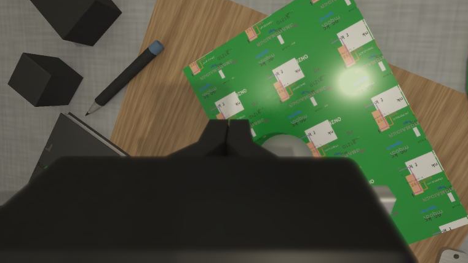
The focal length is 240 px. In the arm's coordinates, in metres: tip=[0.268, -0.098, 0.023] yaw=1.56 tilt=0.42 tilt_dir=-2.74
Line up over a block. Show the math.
Block: pixel (68, 1)
Where the gripper would land: (255, 116)
Error right in the image ≈ -0.150 m
Error up in the image ≈ 0.092 m
Image right, in the arm's axes = (cos(yaw), sin(yaw)) = (cos(1.56), sin(1.56)) = (0.011, 1.000)
Image up, in the arm's axes = (-sin(yaw), cos(yaw)) = (-1.000, 0.011)
Move = error right * image right + error up * image up = -0.150 * (0.011, 1.000) + 0.092 * (-1.000, 0.011) = (-0.094, -0.149) m
Target = tip + move = (0.268, -0.098) + (-0.094, -0.149) = (0.174, -0.247) m
Distance to move = sqrt((-0.094)^2 + (-0.149)^2) = 0.176 m
Already lined up (within 0.02 m)? 0.176 >= 0.02, so no
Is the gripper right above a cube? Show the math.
Cube: pixel (44, 80)
Where the gripper would land: (255, 116)
Error right in the image ≈ -0.176 m
Error up in the image ≈ 0.029 m
Image right, in the arm's axes = (cos(yaw), sin(yaw)) = (cos(1.56), sin(1.56)) = (0.011, 1.000)
Image up, in the arm's axes = (-sin(yaw), cos(yaw)) = (-1.000, 0.011)
Move = error right * image right + error up * image up = -0.176 * (0.011, 1.000) + 0.029 * (-1.000, 0.011) = (-0.031, -0.176) m
Target = tip + move = (0.268, -0.098) + (-0.031, -0.176) = (0.237, -0.274) m
Distance to move = sqrt((-0.031)^2 + (-0.176)^2) = 0.179 m
Lined up (within 0.02 m)? 0.179 >= 0.02, so no
